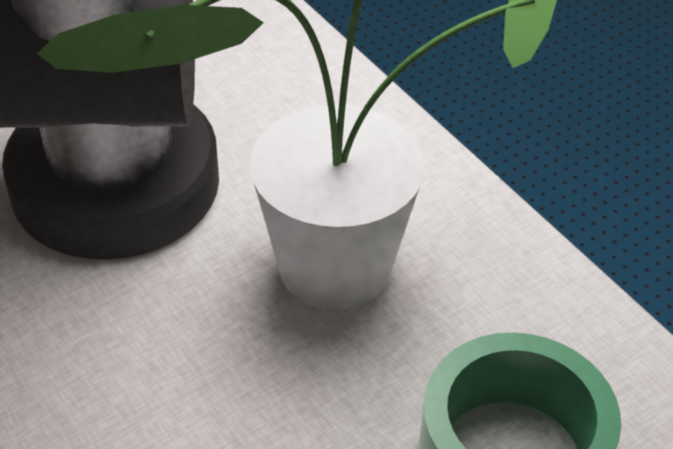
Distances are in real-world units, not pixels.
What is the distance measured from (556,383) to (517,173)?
121.6 centimetres

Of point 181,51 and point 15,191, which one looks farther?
point 15,191

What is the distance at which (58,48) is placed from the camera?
0.475 m

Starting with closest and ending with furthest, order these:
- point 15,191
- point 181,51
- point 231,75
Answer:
point 181,51
point 15,191
point 231,75

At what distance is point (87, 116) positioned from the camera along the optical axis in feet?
2.214

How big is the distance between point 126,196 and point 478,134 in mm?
1227

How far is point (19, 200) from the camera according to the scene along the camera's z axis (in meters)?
0.728

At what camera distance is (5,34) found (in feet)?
2.109

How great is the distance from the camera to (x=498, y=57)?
6.650ft

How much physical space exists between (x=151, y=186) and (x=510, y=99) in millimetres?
1296

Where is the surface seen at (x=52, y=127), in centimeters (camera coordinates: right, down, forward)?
(-16.5, -5.7, 70.1)

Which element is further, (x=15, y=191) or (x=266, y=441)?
(x=15, y=191)

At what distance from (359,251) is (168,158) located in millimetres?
157

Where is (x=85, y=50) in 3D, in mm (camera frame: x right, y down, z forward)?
(-98, -68, 471)

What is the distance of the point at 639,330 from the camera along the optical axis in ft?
2.320

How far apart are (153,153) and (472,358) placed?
0.772ft

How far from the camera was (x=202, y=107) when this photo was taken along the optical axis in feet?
2.742

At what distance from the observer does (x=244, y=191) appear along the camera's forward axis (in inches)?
30.74

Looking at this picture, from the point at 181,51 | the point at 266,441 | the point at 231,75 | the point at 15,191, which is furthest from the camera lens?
the point at 231,75

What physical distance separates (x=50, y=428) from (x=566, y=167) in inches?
51.69

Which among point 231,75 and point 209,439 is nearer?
point 209,439

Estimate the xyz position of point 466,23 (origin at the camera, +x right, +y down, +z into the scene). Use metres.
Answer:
(0.069, -0.107, 0.638)

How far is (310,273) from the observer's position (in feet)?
2.248
